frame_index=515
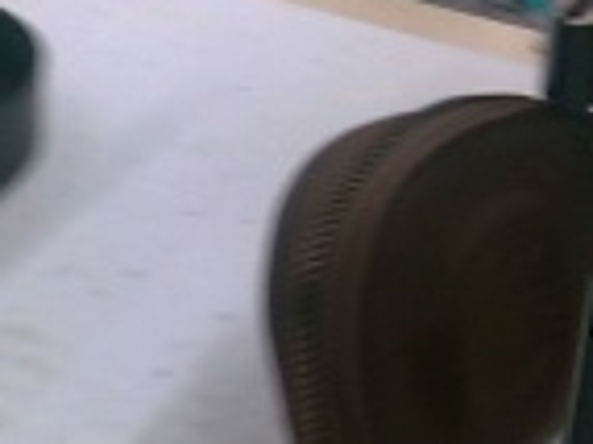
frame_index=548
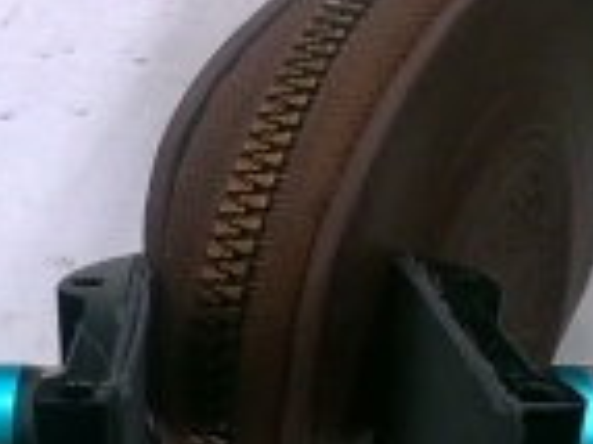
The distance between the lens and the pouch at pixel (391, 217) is 92 mm.
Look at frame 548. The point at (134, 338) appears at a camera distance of 83 mm.
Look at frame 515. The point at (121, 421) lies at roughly 222 mm from the camera.
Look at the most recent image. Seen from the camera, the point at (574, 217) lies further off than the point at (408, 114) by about 65 mm.
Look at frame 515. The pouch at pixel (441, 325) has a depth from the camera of 192 mm.
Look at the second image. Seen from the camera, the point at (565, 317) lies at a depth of 171 mm.
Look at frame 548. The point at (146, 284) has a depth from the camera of 92 mm.
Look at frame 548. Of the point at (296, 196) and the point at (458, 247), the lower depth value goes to the point at (296, 196).
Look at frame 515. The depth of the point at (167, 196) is 316 mm.
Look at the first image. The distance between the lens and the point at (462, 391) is 199 mm.
